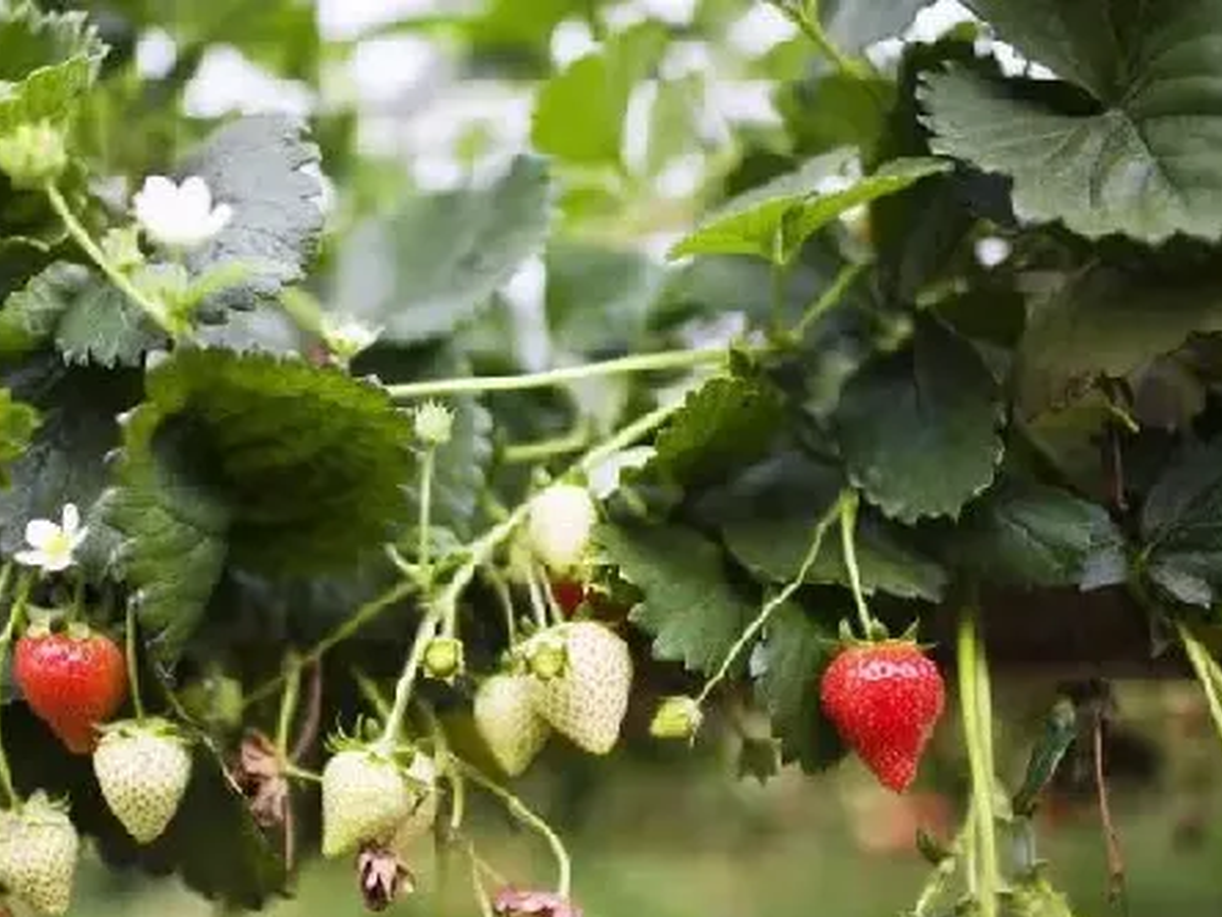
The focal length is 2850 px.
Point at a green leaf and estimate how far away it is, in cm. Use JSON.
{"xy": [251, 477], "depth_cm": 71.8}
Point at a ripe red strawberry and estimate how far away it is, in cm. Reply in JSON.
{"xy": [884, 706], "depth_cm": 68.5}
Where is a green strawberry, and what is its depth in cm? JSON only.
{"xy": [584, 684], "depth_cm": 69.2}
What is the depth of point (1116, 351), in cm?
72.1
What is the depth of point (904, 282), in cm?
80.0
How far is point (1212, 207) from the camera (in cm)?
66.5
